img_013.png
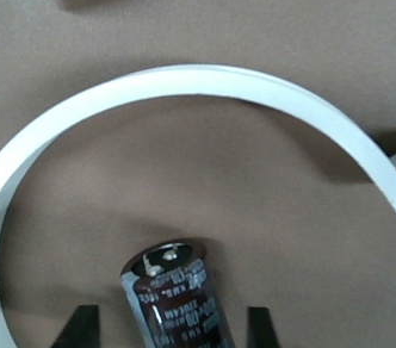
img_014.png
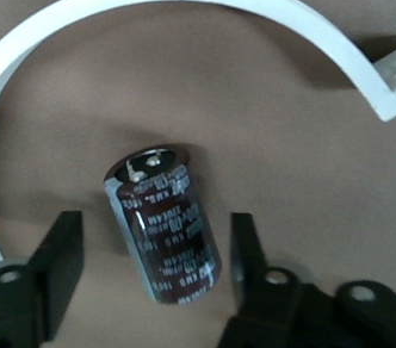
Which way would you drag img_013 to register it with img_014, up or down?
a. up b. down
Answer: a
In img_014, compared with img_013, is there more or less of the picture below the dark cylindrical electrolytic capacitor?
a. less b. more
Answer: b
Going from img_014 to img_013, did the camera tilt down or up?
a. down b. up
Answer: b
